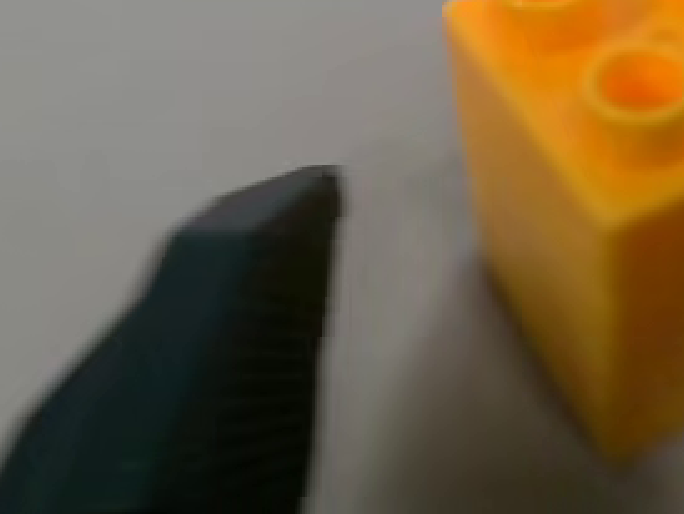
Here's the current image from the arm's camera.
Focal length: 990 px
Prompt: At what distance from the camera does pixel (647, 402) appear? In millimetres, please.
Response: About 89 millimetres.

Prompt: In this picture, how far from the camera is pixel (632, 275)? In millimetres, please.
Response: About 75 millimetres.

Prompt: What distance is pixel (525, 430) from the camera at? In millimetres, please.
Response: About 99 millimetres.

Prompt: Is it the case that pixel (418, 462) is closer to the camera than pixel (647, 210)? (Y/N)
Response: N.

